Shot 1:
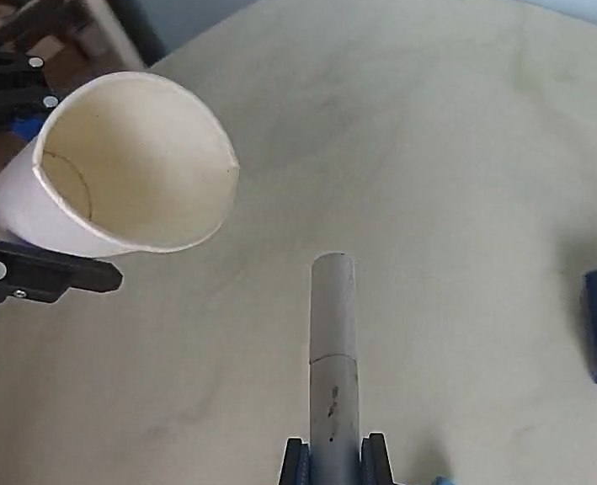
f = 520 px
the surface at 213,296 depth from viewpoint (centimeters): 31.4
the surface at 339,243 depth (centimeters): 30.6
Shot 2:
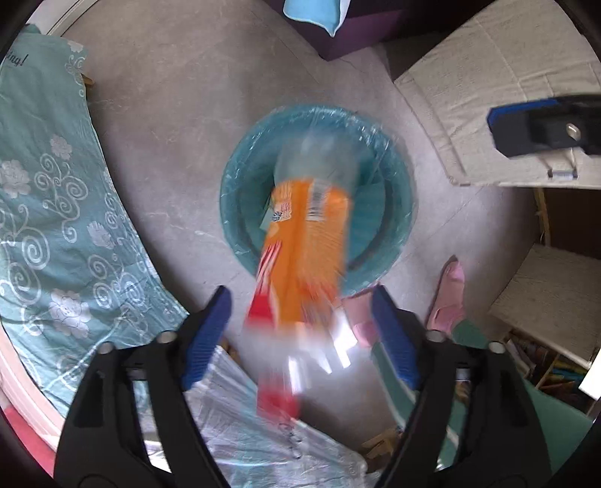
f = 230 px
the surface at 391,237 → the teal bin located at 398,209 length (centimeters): 3.9
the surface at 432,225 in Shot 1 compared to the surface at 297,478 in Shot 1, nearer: surface at 297,478 in Shot 1
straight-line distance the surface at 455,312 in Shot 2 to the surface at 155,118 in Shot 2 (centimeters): 96.6
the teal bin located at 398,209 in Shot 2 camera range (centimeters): 29.1
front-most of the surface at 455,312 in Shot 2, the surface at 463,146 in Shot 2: surface at 463,146 in Shot 2
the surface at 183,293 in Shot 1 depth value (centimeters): 32.6
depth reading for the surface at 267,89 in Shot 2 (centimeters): 47.1
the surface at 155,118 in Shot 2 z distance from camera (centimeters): 44.3
